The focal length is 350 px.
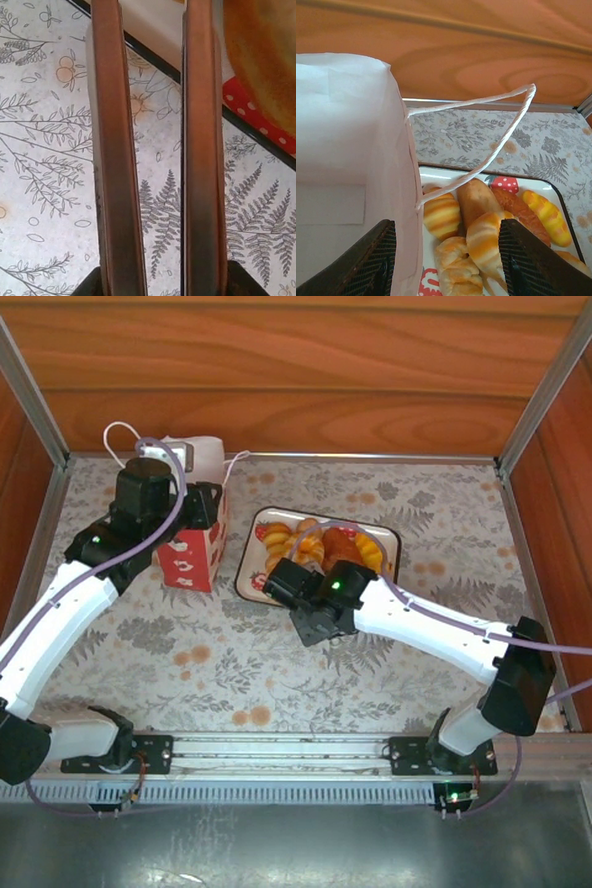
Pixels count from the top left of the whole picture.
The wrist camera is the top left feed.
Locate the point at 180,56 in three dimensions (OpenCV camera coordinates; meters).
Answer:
(0.021, -0.059, 0.231)

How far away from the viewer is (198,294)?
7.5 centimetres

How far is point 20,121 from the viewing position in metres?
0.223

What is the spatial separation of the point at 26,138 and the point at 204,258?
0.577 ft

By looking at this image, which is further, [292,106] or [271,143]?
[271,143]

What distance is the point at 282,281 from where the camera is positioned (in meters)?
0.262

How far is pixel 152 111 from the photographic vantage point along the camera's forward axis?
0.235m

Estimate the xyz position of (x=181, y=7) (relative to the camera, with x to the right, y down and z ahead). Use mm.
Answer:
(21, -90, 229)

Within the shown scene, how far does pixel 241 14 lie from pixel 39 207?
0.172 m

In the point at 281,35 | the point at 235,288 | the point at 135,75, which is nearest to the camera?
the point at 235,288

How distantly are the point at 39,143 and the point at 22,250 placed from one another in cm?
7.1

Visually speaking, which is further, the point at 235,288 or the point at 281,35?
the point at 281,35

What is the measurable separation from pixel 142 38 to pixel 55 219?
130 mm

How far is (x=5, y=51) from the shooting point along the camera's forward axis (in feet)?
0.715

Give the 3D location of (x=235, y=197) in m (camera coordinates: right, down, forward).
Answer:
(0.063, 0.035, 0.250)

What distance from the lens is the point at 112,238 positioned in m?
0.077

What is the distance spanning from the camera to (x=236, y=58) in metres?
0.217

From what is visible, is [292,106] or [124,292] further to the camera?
[292,106]

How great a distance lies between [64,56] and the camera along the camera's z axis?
0.730ft

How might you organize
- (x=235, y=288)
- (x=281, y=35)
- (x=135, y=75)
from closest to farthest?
(x=235, y=288)
(x=281, y=35)
(x=135, y=75)

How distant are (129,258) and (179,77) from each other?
16.0cm

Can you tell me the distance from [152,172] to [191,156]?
0.160m

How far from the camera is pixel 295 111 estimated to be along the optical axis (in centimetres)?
20.3
